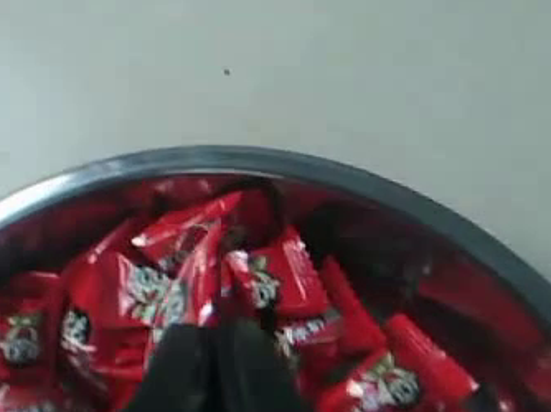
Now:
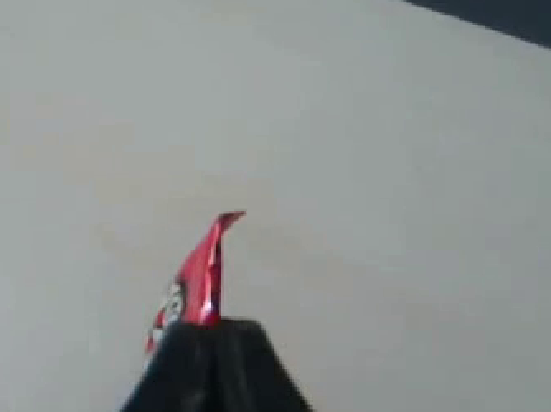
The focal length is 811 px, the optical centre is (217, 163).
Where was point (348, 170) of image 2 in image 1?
out of view
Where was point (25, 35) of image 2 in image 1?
out of view
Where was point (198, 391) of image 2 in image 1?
on the gripper
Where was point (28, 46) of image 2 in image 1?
out of view
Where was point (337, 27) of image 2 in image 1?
out of view
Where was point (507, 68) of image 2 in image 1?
out of view
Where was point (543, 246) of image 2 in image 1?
out of view
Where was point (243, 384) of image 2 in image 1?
on the gripper
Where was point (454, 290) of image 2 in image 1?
out of view
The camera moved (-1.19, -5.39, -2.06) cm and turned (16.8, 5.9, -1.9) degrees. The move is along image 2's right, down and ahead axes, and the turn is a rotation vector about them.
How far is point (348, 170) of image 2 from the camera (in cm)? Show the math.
Match in image 1: out of view, so can't triangulate
Depth by eye: about 35.8 cm
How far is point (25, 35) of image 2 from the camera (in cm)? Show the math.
Match in image 1: out of view, so can't triangulate
Depth by eye: about 41.9 cm
